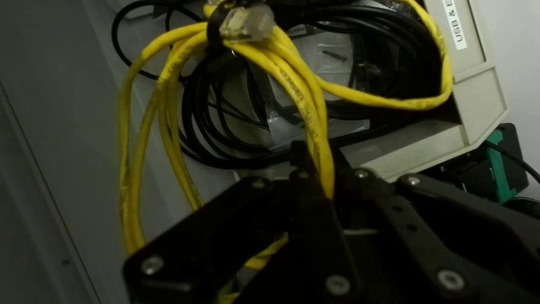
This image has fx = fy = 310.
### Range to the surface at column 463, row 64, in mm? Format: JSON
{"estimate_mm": 249}

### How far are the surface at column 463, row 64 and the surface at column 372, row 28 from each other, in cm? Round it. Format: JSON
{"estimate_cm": 9}

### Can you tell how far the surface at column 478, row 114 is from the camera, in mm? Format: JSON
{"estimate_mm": 253}

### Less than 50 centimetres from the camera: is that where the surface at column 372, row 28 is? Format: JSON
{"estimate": true}

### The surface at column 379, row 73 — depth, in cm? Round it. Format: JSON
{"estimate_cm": 27}

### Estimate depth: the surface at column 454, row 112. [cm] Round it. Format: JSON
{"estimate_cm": 25}

